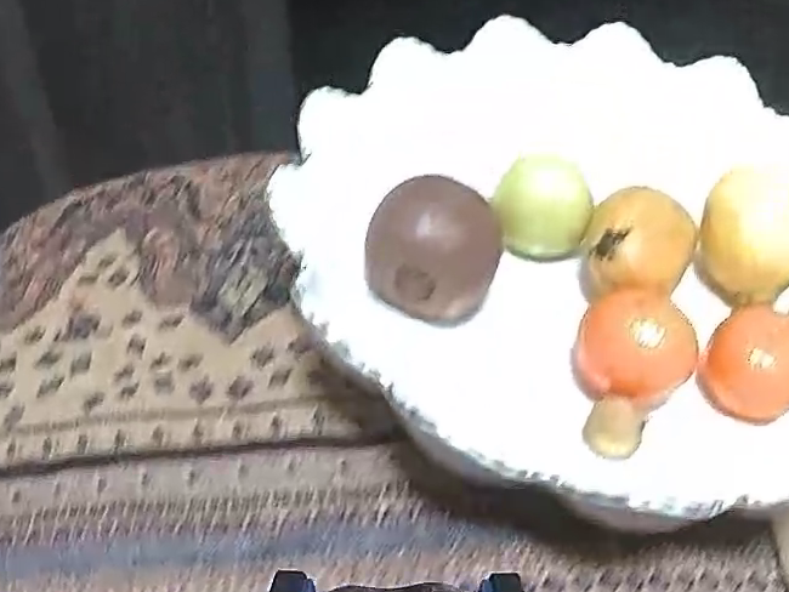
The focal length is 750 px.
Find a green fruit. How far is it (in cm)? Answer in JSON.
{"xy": [541, 203], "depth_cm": 31.3}
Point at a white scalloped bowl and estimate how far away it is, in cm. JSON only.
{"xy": [488, 394], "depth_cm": 29.0}
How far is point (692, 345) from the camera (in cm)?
26.9
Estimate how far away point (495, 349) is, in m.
0.305
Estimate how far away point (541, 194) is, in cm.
31.2
